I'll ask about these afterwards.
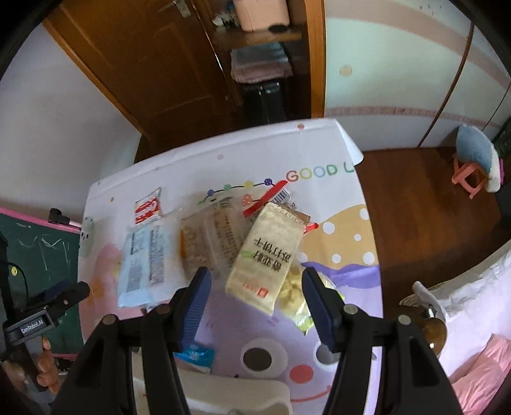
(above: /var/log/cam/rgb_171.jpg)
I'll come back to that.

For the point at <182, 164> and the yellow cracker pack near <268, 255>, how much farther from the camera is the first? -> Approx. 144 millimeters
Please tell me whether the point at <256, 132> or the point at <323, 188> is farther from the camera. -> The point at <256, 132>
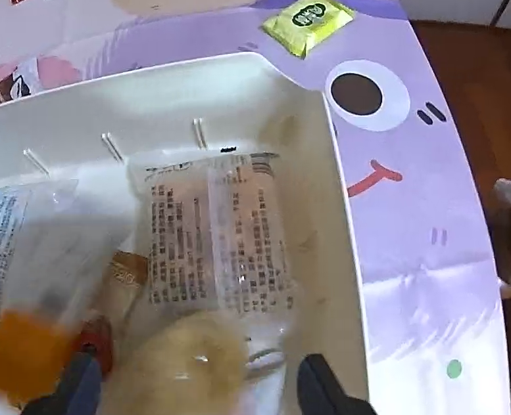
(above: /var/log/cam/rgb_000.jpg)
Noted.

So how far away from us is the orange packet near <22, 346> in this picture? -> Approx. 168 millimeters
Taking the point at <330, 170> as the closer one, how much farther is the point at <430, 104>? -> Approx. 104 millimeters
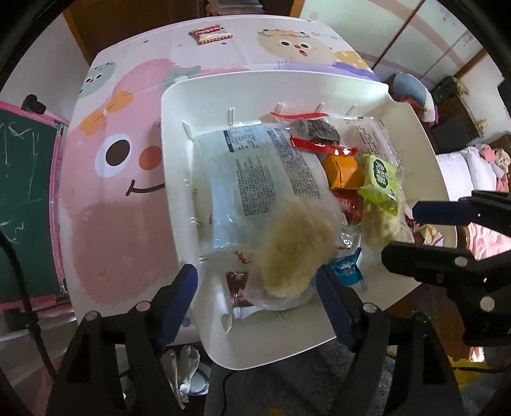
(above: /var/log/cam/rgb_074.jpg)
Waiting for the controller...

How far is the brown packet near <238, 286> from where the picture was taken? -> Approx. 186 millimeters
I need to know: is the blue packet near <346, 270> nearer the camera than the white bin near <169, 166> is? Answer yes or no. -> No
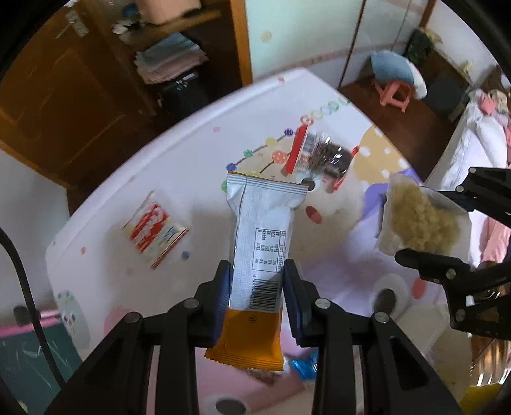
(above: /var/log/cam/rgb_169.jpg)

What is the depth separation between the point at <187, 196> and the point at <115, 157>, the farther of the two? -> Approx. 831 millimeters
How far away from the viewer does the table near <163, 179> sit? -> Approx. 254 millimeters
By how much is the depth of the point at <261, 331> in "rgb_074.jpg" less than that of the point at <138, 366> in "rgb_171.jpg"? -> 65 millimeters
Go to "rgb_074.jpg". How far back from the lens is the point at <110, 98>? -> Approx. 226 millimeters
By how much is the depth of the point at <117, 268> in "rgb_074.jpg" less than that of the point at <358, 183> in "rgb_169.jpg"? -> 47 millimeters
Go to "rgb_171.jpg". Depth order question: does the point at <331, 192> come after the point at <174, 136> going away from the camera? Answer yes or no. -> No
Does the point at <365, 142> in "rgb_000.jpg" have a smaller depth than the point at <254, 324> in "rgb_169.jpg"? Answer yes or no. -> No
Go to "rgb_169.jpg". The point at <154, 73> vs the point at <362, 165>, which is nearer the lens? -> The point at <362, 165>
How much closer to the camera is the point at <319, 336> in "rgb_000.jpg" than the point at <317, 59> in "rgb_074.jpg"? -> 73 millimeters
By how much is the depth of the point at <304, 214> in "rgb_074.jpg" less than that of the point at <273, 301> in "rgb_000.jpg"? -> 60 millimeters
